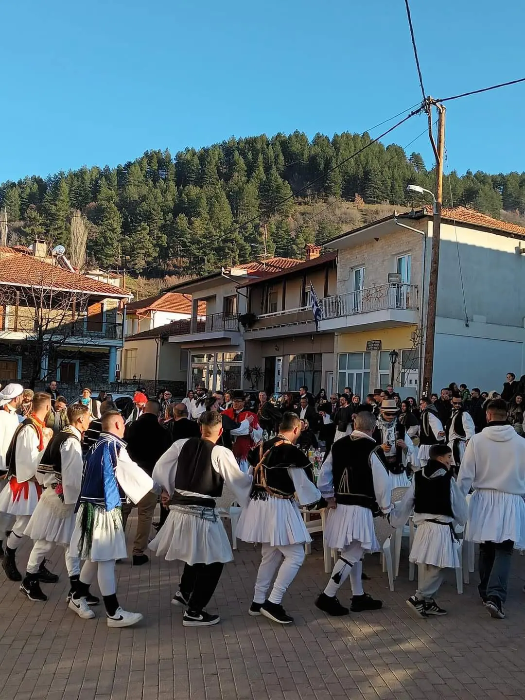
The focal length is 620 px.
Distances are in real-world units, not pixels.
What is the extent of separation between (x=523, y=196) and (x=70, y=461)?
79.0m

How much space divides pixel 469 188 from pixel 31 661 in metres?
82.4

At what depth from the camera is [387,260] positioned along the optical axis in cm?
2339

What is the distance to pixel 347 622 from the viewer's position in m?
5.27

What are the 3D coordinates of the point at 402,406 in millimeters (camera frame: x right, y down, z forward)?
(3005, 1203, 13281)

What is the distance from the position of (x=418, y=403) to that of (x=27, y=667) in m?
14.9

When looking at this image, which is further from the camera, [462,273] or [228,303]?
[228,303]

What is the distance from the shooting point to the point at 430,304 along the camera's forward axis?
1662cm

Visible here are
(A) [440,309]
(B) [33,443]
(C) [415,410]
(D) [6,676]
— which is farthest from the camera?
(A) [440,309]

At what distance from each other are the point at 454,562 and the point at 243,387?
1134 inches

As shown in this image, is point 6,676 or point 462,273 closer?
point 6,676

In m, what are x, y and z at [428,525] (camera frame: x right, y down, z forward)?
(1.47, 1.55, 5.46)

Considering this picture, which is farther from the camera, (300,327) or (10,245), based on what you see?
(10,245)

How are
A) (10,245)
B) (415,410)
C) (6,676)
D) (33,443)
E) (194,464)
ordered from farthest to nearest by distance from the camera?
(10,245), (415,410), (33,443), (194,464), (6,676)

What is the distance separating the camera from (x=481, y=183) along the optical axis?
7994 centimetres

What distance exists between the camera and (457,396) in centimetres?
1189

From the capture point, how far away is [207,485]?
507 cm

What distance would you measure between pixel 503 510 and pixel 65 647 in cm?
380

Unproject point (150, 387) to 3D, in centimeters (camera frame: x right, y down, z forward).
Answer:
(-785, 264, 4341)

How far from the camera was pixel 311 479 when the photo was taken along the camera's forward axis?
5.61 m

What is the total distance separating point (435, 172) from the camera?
17.0m

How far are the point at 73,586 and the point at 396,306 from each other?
1766cm

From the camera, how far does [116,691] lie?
13.2 feet
